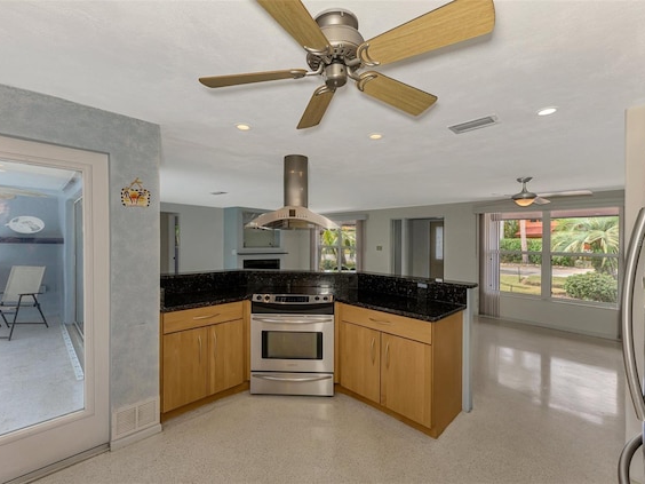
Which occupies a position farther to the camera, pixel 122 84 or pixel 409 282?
pixel 409 282

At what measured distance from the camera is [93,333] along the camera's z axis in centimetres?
207

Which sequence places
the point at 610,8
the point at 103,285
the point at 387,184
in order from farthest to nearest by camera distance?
the point at 387,184 → the point at 103,285 → the point at 610,8

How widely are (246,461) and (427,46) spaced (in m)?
2.50

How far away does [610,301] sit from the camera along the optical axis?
5.03 m

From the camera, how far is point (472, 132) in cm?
240

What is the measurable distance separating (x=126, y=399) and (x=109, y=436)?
0.26 meters

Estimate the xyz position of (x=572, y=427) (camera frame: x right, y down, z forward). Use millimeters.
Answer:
(2004, 1489, 2550)

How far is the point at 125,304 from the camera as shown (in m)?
2.16

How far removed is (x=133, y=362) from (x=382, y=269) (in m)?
6.34

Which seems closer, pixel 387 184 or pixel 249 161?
pixel 249 161

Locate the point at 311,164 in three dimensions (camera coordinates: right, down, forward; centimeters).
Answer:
(-13, -86, 339)

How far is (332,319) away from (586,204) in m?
4.83

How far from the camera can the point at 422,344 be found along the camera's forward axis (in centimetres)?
238

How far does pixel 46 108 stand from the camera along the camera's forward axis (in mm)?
1822

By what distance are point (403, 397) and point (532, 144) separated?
238 cm

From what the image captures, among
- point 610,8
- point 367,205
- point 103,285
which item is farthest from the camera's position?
point 367,205

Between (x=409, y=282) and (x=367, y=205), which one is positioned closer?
(x=409, y=282)

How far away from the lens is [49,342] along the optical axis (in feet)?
6.88

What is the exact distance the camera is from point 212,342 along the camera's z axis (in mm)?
2742

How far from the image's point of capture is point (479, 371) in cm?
363

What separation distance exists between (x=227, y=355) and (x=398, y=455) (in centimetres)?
164

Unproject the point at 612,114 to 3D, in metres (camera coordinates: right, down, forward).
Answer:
(1.88, -0.83, 2.07)
